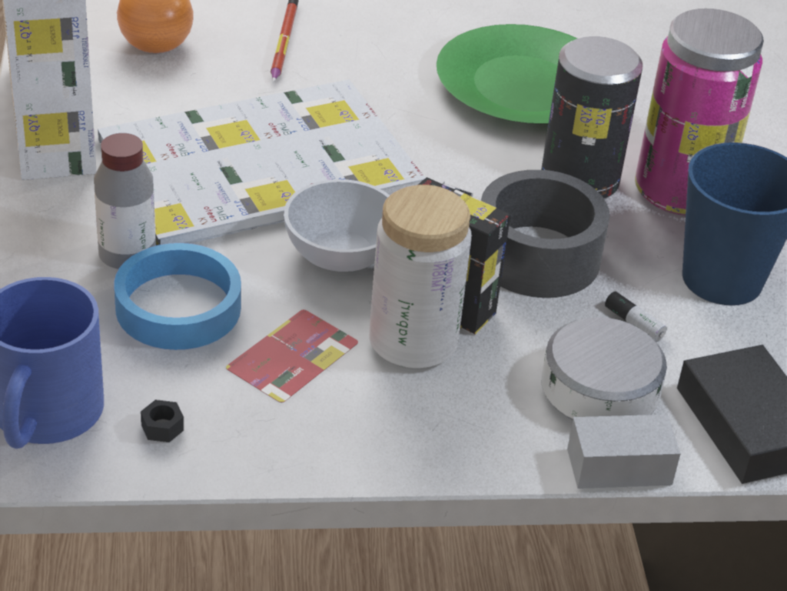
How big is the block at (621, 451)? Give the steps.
Actual size: about 7.3 cm
Edges: (568, 453), (679, 449)
Apparent size = sqrt((679 - 568)^2 + (453 - 449)^2) = 111 px
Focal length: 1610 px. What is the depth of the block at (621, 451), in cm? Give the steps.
Distance = focal length * actual size / apparent size = 1610 * 7.3 / 111 = 105.9 cm
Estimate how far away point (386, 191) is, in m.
1.300
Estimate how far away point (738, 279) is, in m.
1.207
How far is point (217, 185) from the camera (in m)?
1.281
